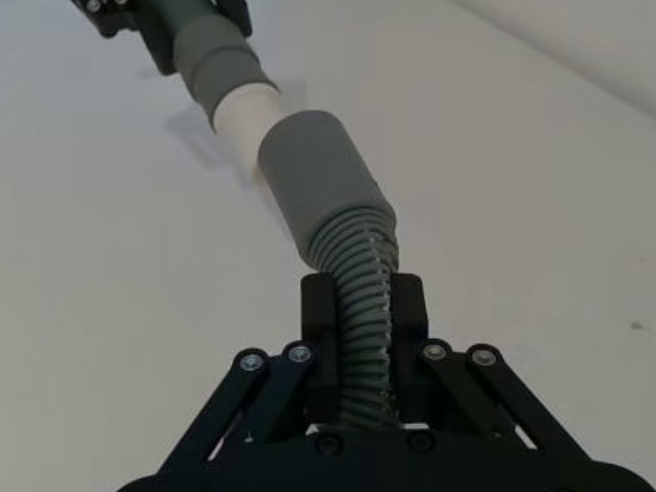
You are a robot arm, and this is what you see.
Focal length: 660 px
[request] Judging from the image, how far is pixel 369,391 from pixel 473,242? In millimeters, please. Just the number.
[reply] 247
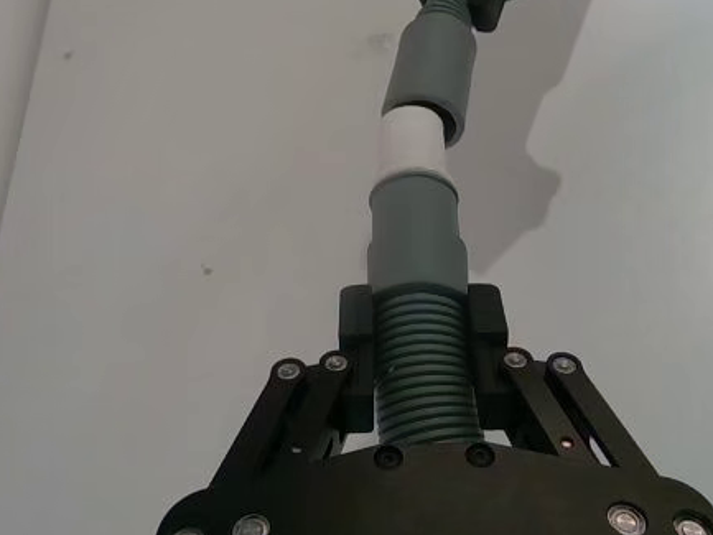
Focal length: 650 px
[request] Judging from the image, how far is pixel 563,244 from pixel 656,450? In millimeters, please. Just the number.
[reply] 109
